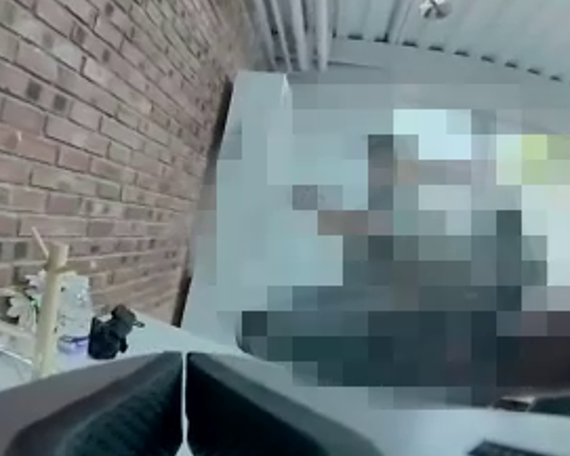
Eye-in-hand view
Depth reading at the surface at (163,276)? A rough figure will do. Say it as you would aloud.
one hundred thirty-four centimetres
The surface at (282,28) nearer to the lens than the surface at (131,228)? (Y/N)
N
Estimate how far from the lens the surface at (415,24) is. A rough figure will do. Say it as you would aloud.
two hundred thirty-nine centimetres
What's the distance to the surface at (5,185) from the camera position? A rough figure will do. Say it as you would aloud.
forty-six centimetres
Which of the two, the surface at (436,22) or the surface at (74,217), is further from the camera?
the surface at (436,22)
